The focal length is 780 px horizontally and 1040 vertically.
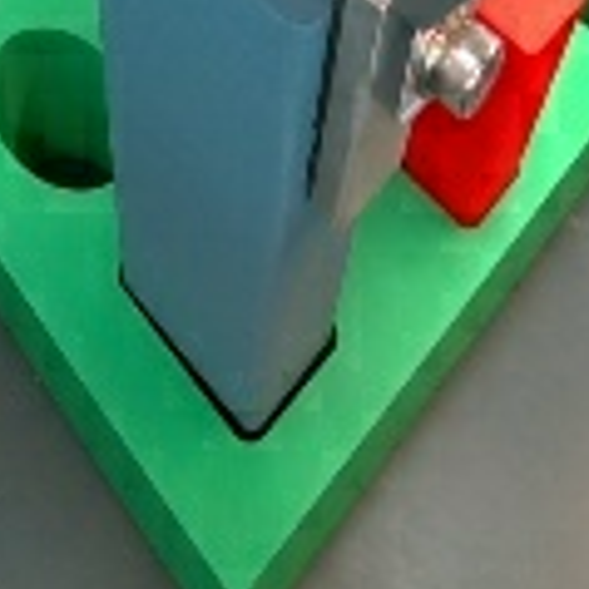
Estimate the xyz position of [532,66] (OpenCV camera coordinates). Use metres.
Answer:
(0.053, -0.039, 0.179)

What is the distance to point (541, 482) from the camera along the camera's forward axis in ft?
0.81

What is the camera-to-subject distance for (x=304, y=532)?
19.1cm

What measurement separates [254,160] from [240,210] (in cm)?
1.3

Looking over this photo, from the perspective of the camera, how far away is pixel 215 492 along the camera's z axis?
18.2cm

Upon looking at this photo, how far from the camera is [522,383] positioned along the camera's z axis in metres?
0.26

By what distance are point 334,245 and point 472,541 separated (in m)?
0.10

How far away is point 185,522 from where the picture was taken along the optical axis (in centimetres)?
17.9

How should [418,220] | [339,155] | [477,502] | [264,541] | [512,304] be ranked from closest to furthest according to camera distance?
1. [339,155]
2. [264,541]
3. [418,220]
4. [477,502]
5. [512,304]

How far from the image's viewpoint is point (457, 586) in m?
0.23

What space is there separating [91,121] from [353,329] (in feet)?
0.37

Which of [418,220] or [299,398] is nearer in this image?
[299,398]

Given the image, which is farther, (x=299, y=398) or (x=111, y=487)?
(x=111, y=487)

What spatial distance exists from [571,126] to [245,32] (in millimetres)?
143

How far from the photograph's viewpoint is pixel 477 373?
0.844ft

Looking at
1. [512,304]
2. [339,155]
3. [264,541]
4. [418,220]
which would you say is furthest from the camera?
[512,304]

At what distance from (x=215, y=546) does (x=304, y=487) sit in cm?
2.3

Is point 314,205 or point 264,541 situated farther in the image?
point 264,541

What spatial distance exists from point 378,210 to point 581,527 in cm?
9.3

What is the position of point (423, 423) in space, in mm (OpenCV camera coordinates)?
(39, 29, 249)

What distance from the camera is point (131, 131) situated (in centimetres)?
16.5

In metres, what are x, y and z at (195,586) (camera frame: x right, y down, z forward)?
(-0.026, 0.056, 0.200)

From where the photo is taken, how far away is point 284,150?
5.15 inches
